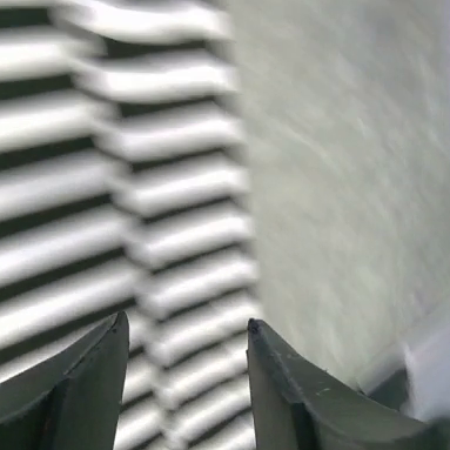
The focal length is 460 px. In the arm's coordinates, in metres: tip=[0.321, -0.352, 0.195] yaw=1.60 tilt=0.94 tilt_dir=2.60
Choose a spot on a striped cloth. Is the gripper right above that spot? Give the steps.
Striped cloth: pixel (38, 178)
Spot straight below the gripper: (30, 267)
Gap right in the picture ≈ 0.007 m
Gap up in the picture ≈ 0.057 m
Picture right, in the arm's axes = (cos(yaw), sin(yaw)) = (cos(1.60), sin(1.60)) = (-0.029, 1.000)
Picture up, in the arm's axes = (-sin(yaw), cos(yaw)) = (-1.000, -0.029)
Move = gap right × picture right + gap up × picture up = 0.007 × (-0.029, 1.000) + 0.057 × (-1.000, -0.029) = (-0.057, 0.005) m
New position = tip + move = (0.321, -0.352) + (-0.057, 0.005) = (0.264, -0.347) m
Length of the move = √((-0.057)² + 0.005²) = 0.057 m
Lined up (within 0.02 m)? 0.057 ≥ 0.02, so no
